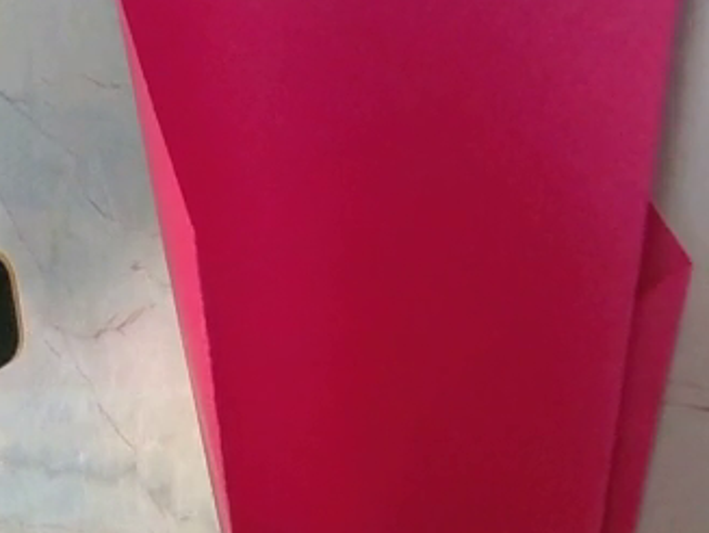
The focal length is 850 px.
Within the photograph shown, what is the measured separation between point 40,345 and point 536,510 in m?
0.124

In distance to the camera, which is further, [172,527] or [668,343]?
[172,527]

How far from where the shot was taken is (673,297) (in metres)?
0.084

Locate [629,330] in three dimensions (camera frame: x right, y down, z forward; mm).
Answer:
(26, 6, 86)

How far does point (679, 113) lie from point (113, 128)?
0.351 ft

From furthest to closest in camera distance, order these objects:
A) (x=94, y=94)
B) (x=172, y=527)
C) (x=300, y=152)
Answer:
(x=94, y=94) → (x=172, y=527) → (x=300, y=152)

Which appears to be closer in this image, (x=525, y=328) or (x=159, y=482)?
(x=525, y=328)

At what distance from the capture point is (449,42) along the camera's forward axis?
0.320 ft

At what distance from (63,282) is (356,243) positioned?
0.091m

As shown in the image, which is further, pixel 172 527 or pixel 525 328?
pixel 172 527

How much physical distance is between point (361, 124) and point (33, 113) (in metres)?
0.110

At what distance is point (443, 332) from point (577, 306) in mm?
15

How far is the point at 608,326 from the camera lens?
86mm

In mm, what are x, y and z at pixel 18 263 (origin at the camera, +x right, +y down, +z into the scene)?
(-76, -1, 187)

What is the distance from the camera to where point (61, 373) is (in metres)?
0.169

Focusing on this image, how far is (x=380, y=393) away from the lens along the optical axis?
0.322ft

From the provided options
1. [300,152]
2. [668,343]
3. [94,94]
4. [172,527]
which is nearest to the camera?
[668,343]

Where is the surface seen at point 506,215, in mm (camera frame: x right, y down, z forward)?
(15, -5, 92)

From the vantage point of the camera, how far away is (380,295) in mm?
99

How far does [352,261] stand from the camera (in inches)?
4.01

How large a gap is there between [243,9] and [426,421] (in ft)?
0.194

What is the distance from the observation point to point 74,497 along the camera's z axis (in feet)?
0.532

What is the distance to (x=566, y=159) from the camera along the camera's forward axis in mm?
89
